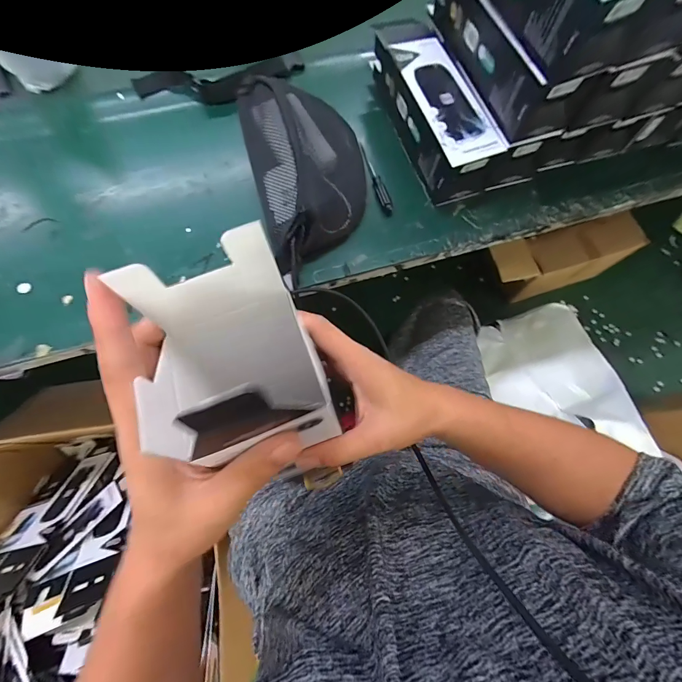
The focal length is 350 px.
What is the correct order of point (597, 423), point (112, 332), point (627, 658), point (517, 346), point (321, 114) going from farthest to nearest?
point (517, 346), point (597, 423), point (321, 114), point (627, 658), point (112, 332)

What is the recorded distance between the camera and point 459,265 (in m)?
1.322

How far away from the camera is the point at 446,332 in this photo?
0.642 m

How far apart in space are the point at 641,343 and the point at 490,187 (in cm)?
121.2

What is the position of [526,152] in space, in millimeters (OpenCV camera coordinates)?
(239, -243, 446)

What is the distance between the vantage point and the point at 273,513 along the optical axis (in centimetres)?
47.7

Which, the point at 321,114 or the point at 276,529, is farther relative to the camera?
the point at 321,114

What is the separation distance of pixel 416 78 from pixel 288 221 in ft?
0.836

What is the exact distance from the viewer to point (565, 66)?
13.17 inches

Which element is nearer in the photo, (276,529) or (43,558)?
(276,529)

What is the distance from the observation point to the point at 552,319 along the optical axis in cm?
105.2

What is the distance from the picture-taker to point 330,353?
247 millimetres

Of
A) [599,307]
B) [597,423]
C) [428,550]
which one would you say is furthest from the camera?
[599,307]

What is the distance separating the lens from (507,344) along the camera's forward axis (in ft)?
3.265

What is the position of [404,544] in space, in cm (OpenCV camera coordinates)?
(5.8, 18.6, 31.6)

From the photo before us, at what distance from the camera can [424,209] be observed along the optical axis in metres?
0.480

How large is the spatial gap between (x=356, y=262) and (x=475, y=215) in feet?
0.603

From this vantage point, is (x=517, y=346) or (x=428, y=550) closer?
(x=428, y=550)

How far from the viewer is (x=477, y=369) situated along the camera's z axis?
0.596 m

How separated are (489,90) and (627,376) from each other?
125.4 centimetres

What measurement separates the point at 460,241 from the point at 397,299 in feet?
2.640

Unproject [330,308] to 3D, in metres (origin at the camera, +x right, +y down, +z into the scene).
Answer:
(-0.038, -0.118, 1.235)

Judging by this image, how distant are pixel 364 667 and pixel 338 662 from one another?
0.017 metres
